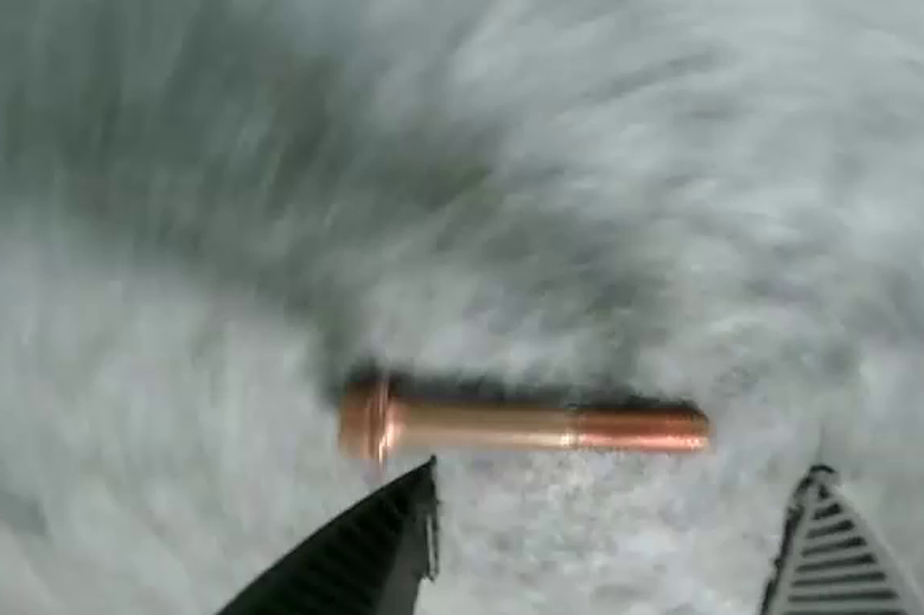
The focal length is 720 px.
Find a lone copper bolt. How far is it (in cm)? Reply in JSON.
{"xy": [516, 426], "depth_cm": 15.3}
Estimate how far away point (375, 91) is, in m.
0.14
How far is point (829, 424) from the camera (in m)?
0.16
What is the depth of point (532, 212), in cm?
14.1
